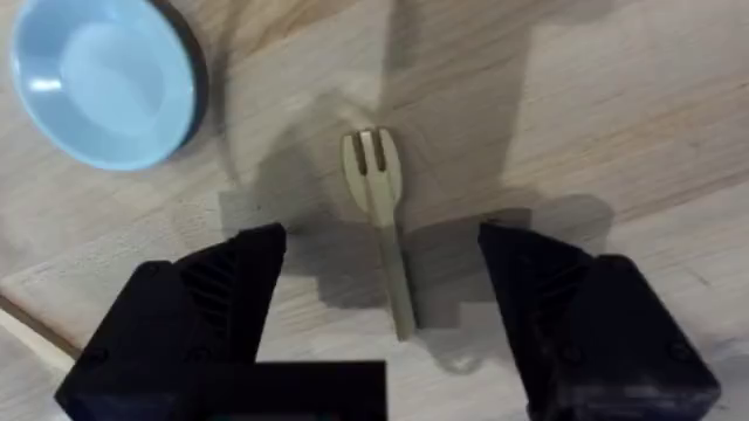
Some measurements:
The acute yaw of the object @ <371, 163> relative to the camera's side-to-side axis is 74°.
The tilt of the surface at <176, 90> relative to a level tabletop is 22°.
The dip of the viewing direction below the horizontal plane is 68°.
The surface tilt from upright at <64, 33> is 69°.
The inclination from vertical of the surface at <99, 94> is 89°.
